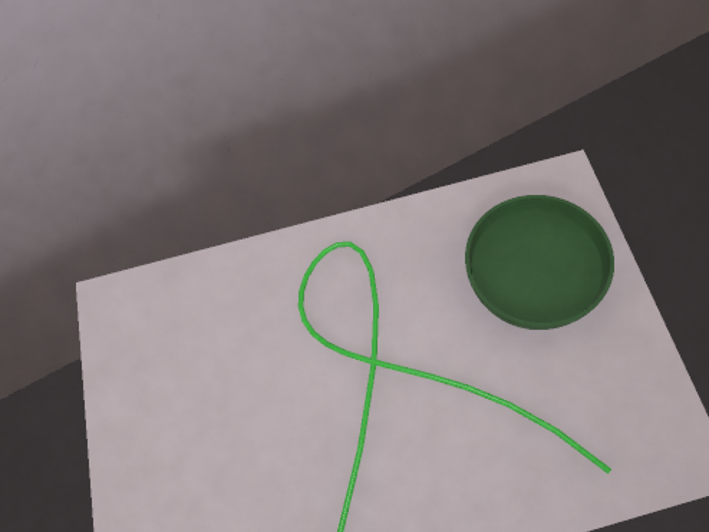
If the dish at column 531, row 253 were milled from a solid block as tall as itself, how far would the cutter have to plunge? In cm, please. 1.2 centimetres
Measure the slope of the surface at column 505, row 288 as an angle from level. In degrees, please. 0°
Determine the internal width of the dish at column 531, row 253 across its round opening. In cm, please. 9.2 centimetres
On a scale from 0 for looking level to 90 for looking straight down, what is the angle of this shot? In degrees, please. 62°
